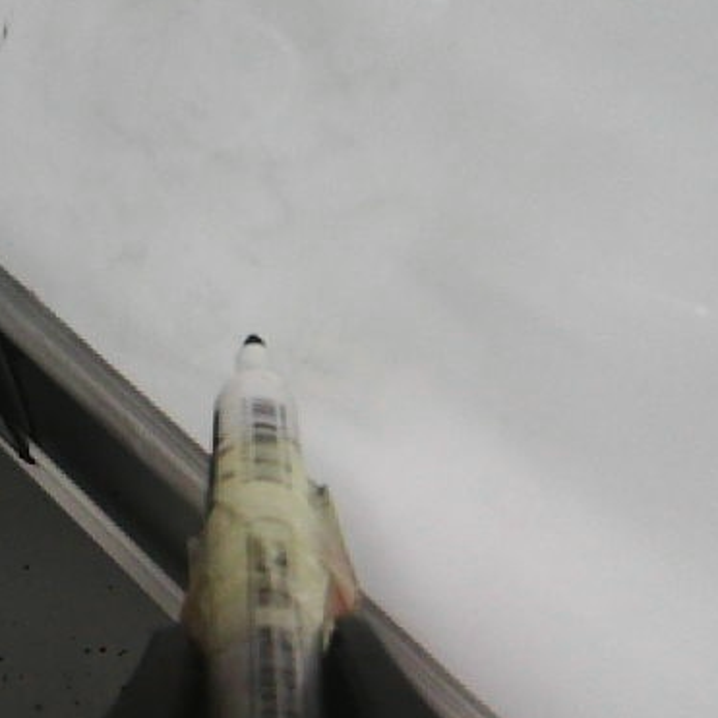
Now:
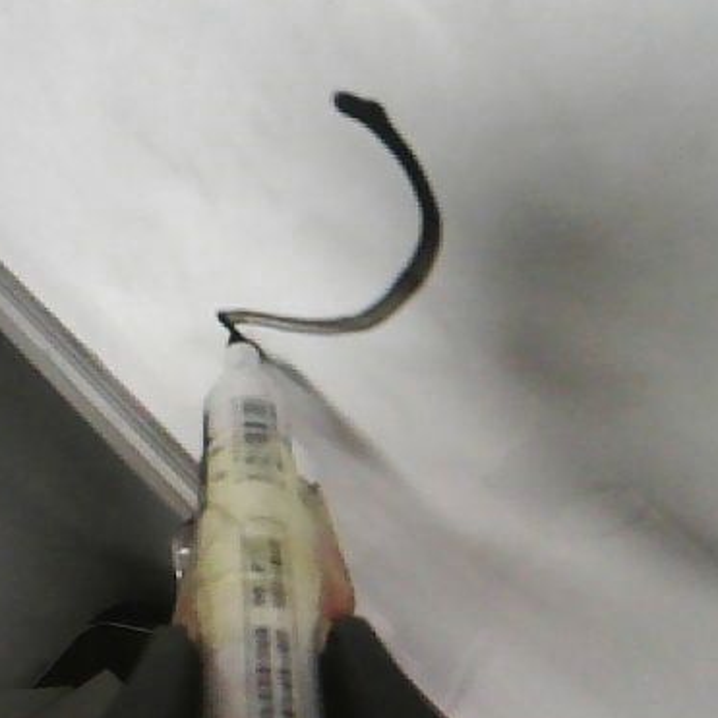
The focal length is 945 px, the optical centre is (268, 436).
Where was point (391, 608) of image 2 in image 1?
hidden
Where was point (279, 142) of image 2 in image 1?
[238, 108]
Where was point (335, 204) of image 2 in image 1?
[263, 138]
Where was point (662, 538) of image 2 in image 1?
[410, 291]
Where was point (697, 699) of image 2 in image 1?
[426, 393]
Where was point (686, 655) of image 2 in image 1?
[420, 364]
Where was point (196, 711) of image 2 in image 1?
on the gripper
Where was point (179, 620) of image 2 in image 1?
on the gripper
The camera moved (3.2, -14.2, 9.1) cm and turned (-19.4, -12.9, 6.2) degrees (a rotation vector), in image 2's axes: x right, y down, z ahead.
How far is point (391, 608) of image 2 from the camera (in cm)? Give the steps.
Match in image 1: hidden, so can't triangulate
Estimated depth ≈ 18.5 cm
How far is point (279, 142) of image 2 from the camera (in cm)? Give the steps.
Match in image 1: (238, 108)
Lens distortion: small
With the camera's turn undone = (238, 108) rotated by (19.4, 12.9, -6.2) degrees = (407, -333)
Parallax in y = -333 - 142 = -475 px
Pixels from centre = -333 - 436 = -769 px
Depth = (focal length × move down - pixels from centre × move ahead) / parallax = (945 × (-14.2) - (-769) × 9.1) / (-475) = (-13419 - (-6997.9)) / (-475) = -6421.1 / (-475) = 13.5 cm
